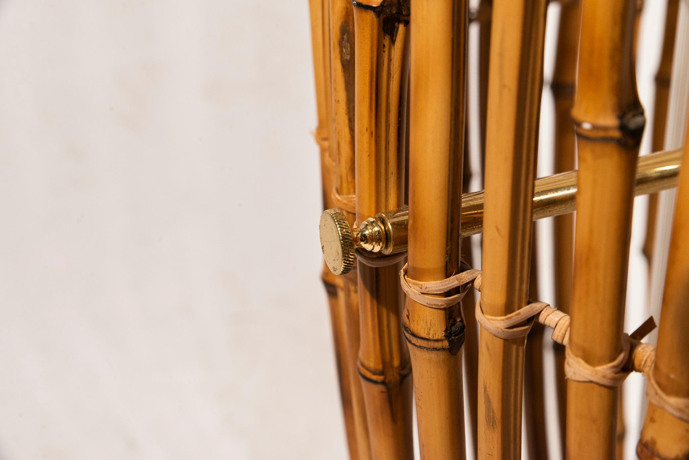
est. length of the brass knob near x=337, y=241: 2 cm
